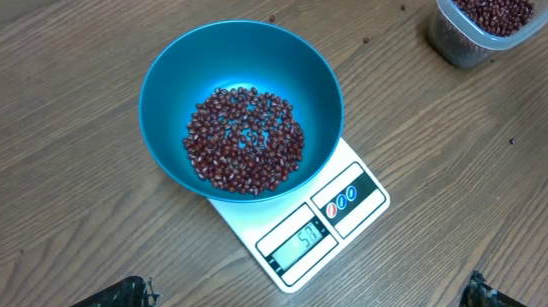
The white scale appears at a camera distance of 32.8 centimetres.
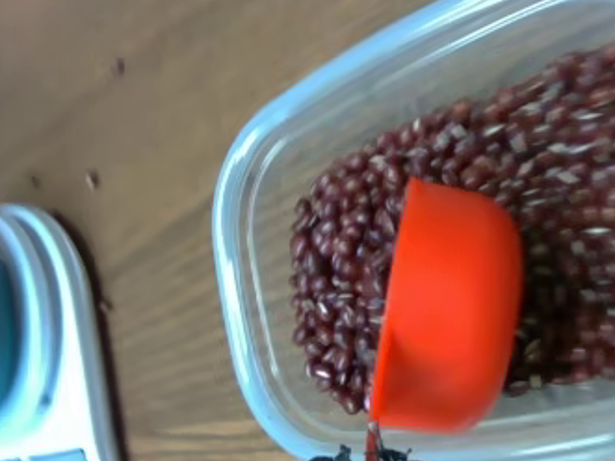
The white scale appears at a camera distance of 36.4 centimetres.
